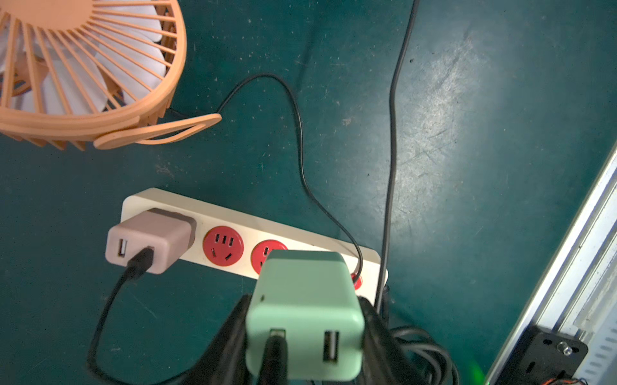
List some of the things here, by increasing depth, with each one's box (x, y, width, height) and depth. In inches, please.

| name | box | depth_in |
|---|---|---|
| black cable | [86, 248, 104, 137] | 5.1 |
| white power strip | [121, 188, 259, 115] | 7.5 |
| black cable | [390, 326, 70, 59] | 9.1 |

